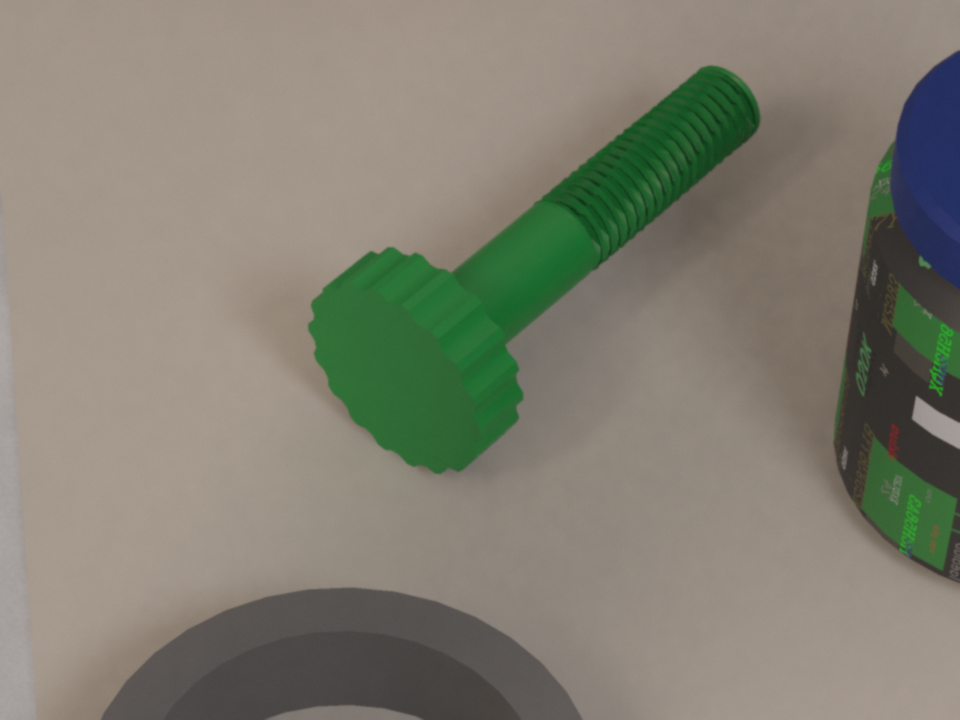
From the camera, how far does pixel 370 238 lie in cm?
75.3

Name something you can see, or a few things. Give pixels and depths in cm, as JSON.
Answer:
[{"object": "bolt", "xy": [456, 326], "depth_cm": 67.4}]

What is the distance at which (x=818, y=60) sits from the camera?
0.80 metres

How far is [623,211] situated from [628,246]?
0.03 meters

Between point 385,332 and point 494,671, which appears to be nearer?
point 494,671

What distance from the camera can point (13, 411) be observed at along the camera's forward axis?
2.349 ft

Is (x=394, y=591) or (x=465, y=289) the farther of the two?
(x=465, y=289)

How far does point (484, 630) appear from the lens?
64.7cm

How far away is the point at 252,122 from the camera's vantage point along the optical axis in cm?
77.8

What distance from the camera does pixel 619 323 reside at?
0.74m

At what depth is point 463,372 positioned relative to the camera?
67.3cm

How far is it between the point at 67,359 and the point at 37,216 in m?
0.04

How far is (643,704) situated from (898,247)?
0.345 feet

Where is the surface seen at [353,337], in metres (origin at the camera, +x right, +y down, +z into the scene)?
(-0.026, -0.005, 0.692)

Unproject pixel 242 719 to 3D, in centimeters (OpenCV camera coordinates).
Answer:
(-4.7, 7.1, 65.7)

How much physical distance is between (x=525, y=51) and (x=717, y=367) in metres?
0.11

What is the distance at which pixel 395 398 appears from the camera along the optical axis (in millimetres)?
695

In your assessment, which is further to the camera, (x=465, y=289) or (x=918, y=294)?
(x=465, y=289)
